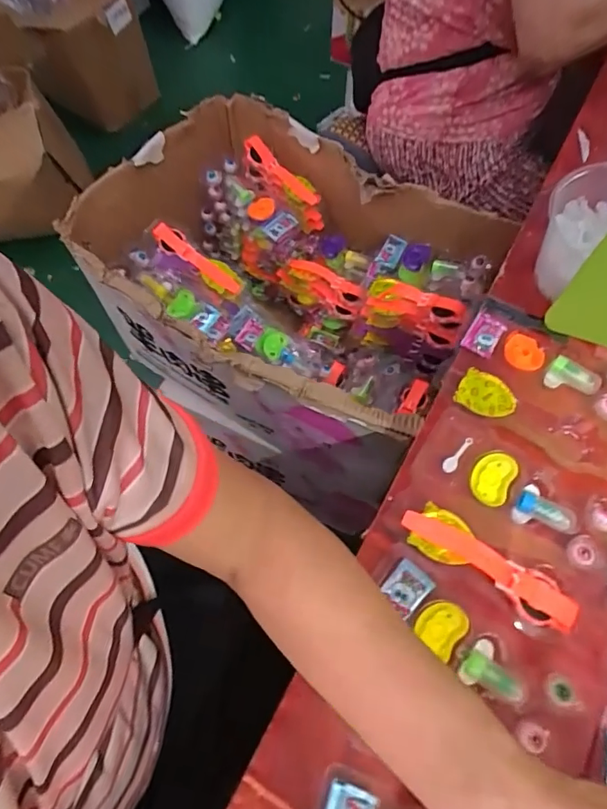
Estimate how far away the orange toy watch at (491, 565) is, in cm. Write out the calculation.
Endpoints: (408, 510), (570, 631)
Physical span ≈ 16.0 cm
Span in pixels = √((570 - 408)² + (631 - 510)²) = 202 px
Focal length ≈ 480 px
Depth = focal length × physical span / span in pixels = 480 × 16.0 / 202 = 38.0 cm
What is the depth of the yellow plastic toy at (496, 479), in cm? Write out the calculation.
Endpoints: (505, 452), (481, 504)
Physical span ≈ 4.9 cm
Span in pixels = √((505 - 481)² + (504 - 452)²) = 57 px
Depth = focal length × physical span / span in pixels = 480 × 4.9 / 57 = 41.3 cm
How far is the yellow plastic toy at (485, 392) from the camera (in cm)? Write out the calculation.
Endpoints: (458, 383), (515, 409)
Physical span ≈ 5.8 cm
Span in pixels = √((515 - 458)² + (409 - 383)²) = 63 px
Depth = focal length × physical span / span in pixels = 480 × 5.8 / 63 = 44.2 cm
